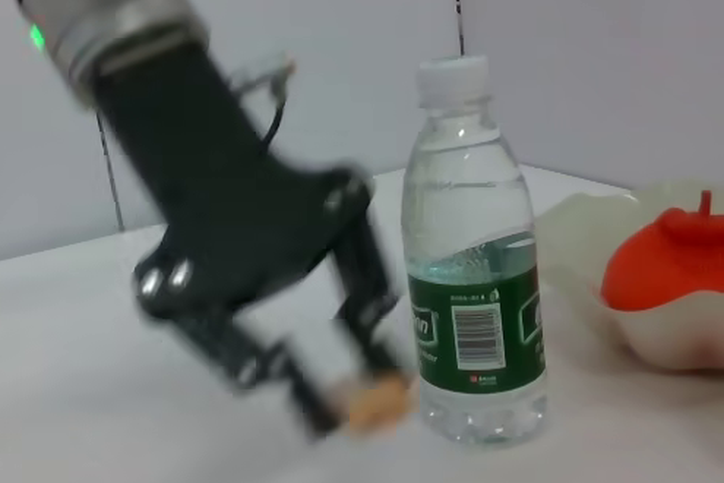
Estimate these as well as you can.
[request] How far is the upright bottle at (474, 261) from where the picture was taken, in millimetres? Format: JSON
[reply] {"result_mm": 393}
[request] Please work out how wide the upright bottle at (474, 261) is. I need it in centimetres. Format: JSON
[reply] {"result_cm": 5.8}
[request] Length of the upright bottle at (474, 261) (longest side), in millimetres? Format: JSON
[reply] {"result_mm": 177}
